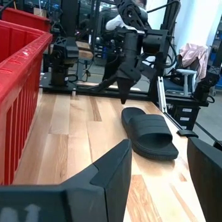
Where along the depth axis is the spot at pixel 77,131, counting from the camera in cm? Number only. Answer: 51
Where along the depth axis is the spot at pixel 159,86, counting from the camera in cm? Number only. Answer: 77
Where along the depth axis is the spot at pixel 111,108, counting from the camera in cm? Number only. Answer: 69
